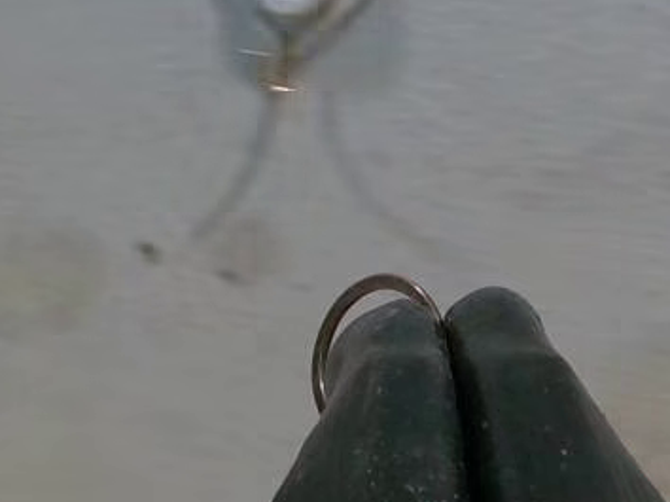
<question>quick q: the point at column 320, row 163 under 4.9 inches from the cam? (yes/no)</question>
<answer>no</answer>
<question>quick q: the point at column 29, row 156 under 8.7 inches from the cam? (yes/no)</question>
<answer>no</answer>
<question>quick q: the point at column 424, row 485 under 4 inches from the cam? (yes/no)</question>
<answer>yes</answer>
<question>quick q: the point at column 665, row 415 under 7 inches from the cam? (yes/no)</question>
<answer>no</answer>
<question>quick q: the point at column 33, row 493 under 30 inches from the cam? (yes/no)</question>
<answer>yes</answer>
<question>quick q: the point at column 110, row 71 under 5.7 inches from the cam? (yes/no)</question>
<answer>no</answer>
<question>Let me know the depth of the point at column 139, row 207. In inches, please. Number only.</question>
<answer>11.8</answer>
